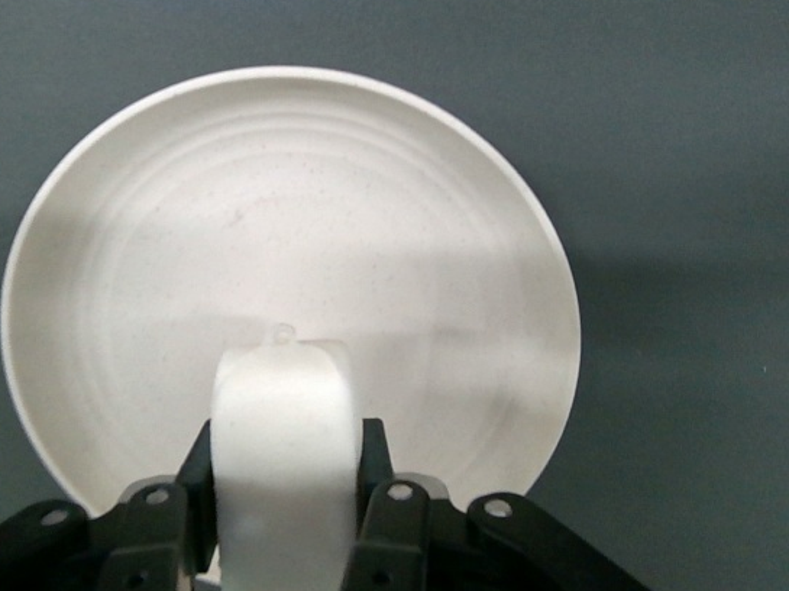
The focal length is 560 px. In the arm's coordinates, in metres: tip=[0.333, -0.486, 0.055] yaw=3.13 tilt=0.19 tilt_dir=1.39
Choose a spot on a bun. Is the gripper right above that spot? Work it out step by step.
Bun: at (283, 467)
Where the gripper would land: (295, 474)
Gap right in the image ~ 0.001 m
Gap up in the image ~ 0.025 m
Image right, in the arm's axes = (cos(yaw), sin(yaw)) = (cos(3.13), sin(3.13)) = (-1.000, 0.012)
Image up, in the arm's axes = (-sin(yaw), cos(yaw)) = (-0.012, -1.000)
Move = gap right * image right + gap up * image up = 0.001 * (-1.000, 0.012) + 0.025 * (-0.012, -1.000) = (-0.001, -0.025) m
New position = tip + move = (0.333, -0.486) + (-0.001, -0.025) = (0.332, -0.511) m
Distance to move = sqrt((-0.001)**2 + (-0.025)**2) = 0.025 m
Lined up (within 0.02 m)? 0.025 >= 0.02, so no
